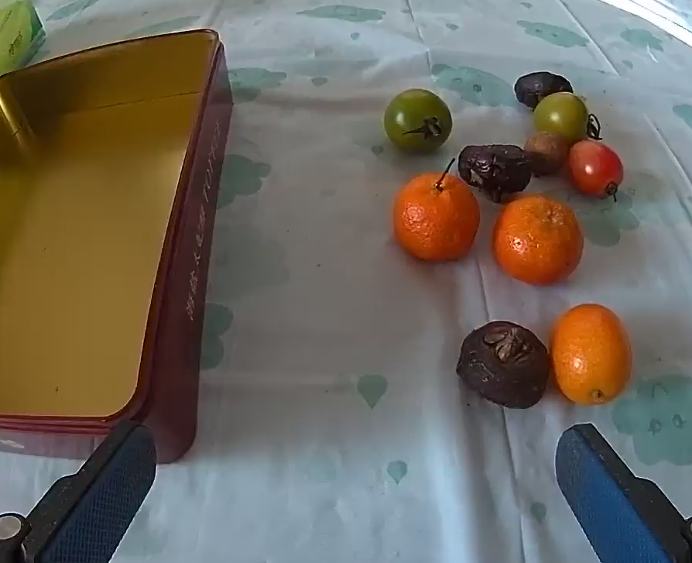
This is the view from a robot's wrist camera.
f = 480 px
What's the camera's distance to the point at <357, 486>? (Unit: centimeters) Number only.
16.3
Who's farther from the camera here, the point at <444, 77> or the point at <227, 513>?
point at <444, 77>
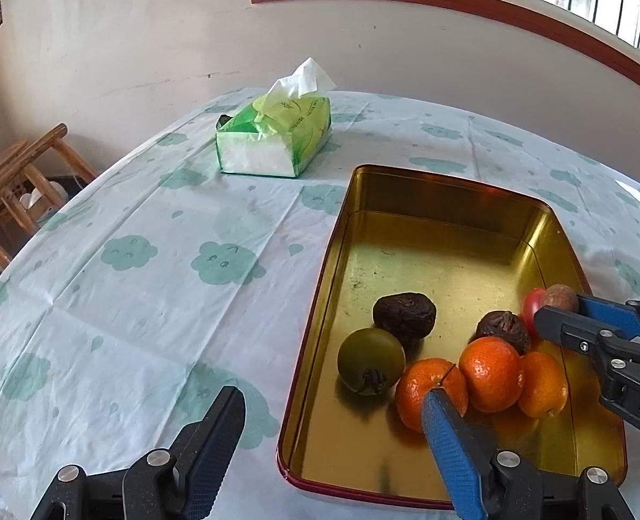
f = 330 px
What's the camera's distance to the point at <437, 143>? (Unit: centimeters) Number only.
41.8
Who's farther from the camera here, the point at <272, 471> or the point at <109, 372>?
point at <109, 372>
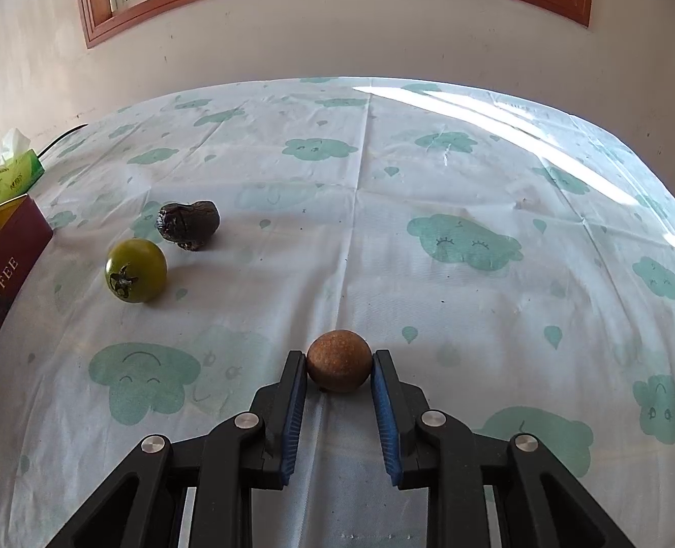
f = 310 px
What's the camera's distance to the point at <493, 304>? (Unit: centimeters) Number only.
14.5
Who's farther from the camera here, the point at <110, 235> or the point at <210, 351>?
point at <110, 235>
